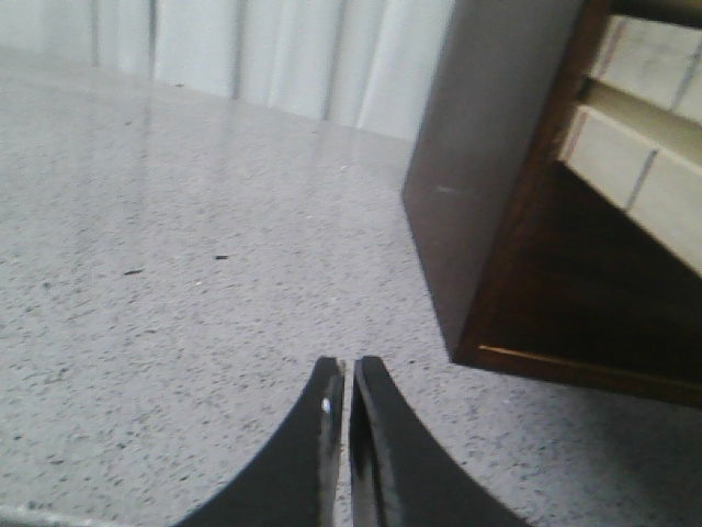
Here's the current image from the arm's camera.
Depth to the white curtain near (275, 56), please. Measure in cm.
The depth is 72.7 centimetres.
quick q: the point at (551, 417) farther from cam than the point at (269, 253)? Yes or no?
no
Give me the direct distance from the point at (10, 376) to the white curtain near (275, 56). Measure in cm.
Best guess: 59.6 centimetres.
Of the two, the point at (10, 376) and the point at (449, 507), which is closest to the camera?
Going with the point at (449, 507).
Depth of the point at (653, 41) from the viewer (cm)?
Approximately 19.4 centimetres.
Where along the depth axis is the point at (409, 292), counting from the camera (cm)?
Estimated at 34.7 centimetres.
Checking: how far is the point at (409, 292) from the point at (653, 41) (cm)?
The distance is about 19.8 centimetres.
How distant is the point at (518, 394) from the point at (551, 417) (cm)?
~1.8 centimetres
